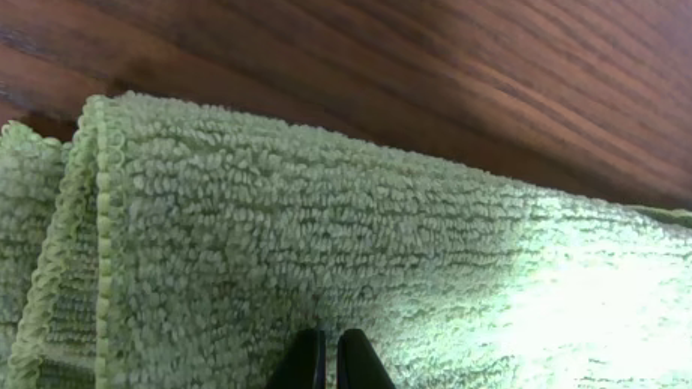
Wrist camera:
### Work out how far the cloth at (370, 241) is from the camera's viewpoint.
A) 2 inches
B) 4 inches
B)

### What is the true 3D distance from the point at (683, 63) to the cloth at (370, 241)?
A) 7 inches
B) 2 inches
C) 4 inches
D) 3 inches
A)

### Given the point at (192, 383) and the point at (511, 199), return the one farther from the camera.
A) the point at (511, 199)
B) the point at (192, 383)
A)

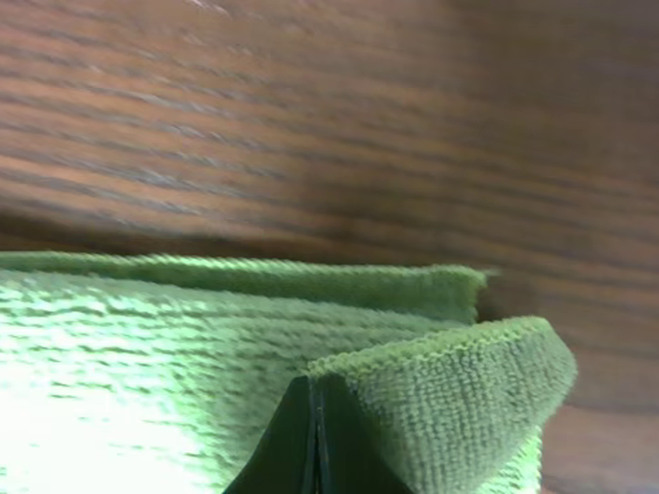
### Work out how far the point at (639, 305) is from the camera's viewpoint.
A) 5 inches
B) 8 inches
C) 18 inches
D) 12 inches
A)

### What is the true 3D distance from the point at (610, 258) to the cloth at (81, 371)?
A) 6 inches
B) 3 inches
A)

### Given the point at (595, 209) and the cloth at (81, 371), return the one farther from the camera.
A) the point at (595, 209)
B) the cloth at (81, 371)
A)

